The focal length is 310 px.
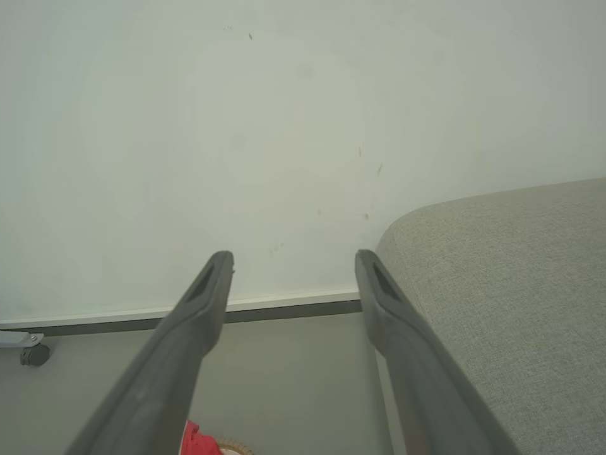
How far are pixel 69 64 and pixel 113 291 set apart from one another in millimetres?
495

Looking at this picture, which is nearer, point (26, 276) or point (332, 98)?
point (332, 98)

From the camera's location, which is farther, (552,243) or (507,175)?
(507,175)

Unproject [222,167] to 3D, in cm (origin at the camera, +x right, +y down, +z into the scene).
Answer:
(-14.9, -11.1, 57.8)

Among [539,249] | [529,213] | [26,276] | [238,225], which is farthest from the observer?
[26,276]

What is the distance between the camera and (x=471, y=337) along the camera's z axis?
23.8cm

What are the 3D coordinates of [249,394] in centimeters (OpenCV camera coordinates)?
(-10.8, 33.5, 59.2)

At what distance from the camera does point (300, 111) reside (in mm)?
521

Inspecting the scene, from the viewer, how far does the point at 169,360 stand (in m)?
0.068

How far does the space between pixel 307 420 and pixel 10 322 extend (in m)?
0.892

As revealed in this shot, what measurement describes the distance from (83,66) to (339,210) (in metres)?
0.500

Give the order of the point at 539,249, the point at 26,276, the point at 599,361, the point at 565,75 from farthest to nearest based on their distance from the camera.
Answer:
the point at 26,276 → the point at 565,75 → the point at 539,249 → the point at 599,361

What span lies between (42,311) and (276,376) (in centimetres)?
69.2

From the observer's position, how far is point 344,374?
593 millimetres

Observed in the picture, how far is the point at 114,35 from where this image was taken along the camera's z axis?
0.493m

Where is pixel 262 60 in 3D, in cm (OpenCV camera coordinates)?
(-6.3, -25.7, 49.3)

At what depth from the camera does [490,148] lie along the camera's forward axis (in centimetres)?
51.6

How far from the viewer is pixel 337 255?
643mm

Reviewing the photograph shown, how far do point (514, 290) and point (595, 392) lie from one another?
3.79 inches

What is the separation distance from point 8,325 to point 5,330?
2.2cm

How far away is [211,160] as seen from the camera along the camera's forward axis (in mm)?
574

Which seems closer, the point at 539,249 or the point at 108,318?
the point at 539,249

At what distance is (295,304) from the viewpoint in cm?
69.6
